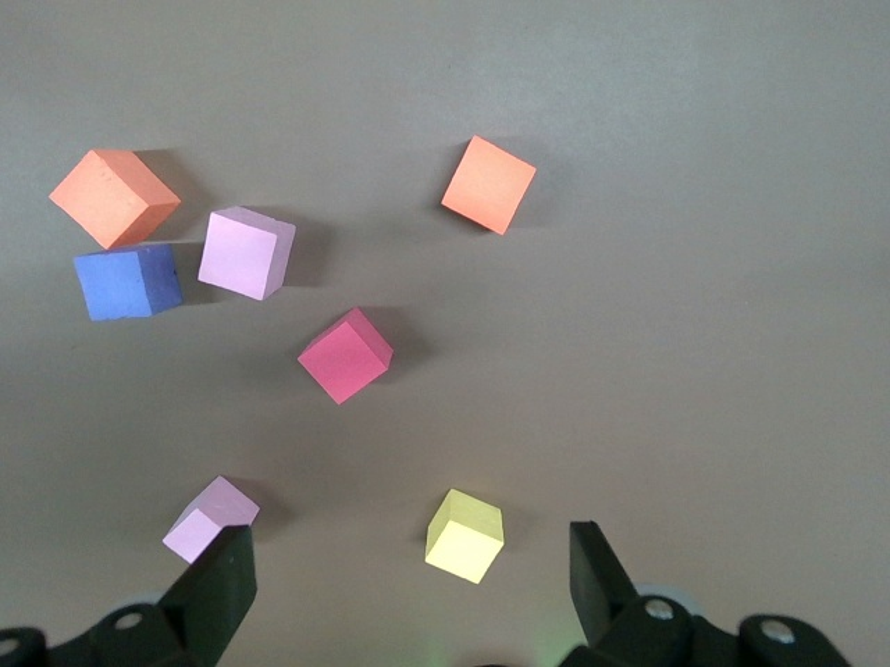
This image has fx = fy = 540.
### Work out how far the pink block near [351, 353] is from the camera's viewpoint.
49.1 cm

### How should the TCP move, along its own three axes, to reach the yellow block near [465, 534]?
Right 3.2 cm, down 19.2 cm, forward 37.5 cm

### Is the orange block near [109, 193] within a radius of 100 cm around the gripper fingertips?
Yes

